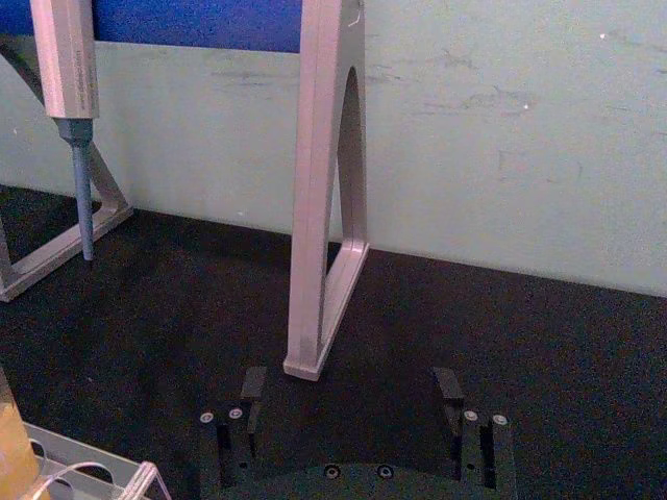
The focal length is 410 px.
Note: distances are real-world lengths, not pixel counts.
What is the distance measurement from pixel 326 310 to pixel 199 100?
0.787ft

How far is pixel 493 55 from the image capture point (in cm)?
30.7

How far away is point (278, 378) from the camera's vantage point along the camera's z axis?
0.29m

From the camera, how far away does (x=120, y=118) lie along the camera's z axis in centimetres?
43.1

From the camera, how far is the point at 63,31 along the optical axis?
0.750ft

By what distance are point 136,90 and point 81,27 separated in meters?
0.18

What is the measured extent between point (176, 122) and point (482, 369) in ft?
1.19

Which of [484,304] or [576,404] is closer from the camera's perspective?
[576,404]

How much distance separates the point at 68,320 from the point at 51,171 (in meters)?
0.26

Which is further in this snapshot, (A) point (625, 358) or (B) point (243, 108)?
(B) point (243, 108)

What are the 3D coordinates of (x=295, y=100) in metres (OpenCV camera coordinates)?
(-0.032, -0.135, 0.370)

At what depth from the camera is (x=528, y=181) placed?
1.150ft

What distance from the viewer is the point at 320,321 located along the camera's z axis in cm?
27.6

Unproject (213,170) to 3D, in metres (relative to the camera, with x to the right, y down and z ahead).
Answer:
(-0.125, -0.085, 0.435)

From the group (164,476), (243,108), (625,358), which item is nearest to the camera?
(164,476)

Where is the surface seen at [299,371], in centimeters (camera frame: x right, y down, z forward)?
(-2.2, 8.5, 28.6)

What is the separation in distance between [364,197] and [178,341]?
0.624 feet

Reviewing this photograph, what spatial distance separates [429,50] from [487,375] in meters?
0.25

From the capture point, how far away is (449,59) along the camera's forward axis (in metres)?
0.32

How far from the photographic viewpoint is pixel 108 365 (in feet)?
0.98

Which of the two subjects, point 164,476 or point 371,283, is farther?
point 371,283

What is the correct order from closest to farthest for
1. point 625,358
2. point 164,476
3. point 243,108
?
point 164,476 → point 625,358 → point 243,108

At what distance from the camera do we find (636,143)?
0.31 metres
